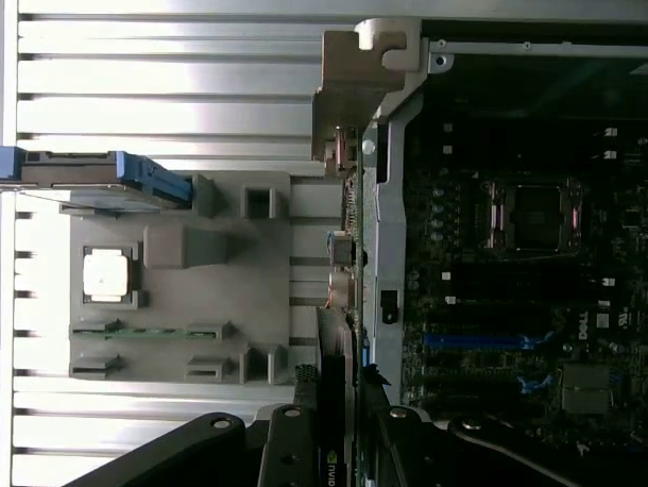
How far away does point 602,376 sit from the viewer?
0.386 m

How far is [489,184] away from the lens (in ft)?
1.286

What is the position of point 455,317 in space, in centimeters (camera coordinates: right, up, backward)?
(12.2, -6.9, -39.0)

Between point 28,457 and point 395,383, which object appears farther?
point 28,457

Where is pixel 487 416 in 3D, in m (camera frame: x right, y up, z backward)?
(0.153, -0.163, -0.389)

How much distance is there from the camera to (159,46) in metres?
0.419

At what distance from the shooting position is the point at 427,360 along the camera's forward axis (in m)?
0.392

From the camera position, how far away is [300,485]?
73 millimetres

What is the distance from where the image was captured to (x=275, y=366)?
0.376 m

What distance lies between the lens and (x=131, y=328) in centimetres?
40.7

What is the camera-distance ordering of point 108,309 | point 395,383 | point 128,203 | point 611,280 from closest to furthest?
point 395,383 → point 128,203 → point 611,280 → point 108,309

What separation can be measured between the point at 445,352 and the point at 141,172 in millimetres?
301

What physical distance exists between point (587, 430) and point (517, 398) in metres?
0.073

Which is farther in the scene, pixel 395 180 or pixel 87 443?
pixel 87 443

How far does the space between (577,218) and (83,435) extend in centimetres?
52.8

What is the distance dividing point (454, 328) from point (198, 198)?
0.865ft

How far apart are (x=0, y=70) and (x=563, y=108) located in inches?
21.46

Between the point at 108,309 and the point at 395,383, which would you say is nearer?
the point at 395,383

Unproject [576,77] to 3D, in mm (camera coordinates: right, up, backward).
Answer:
(176, 116, -293)

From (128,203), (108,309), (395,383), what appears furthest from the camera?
(108,309)

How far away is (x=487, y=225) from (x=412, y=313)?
0.107 metres

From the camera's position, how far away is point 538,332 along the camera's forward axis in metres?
0.389

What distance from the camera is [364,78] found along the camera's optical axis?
0.390ft
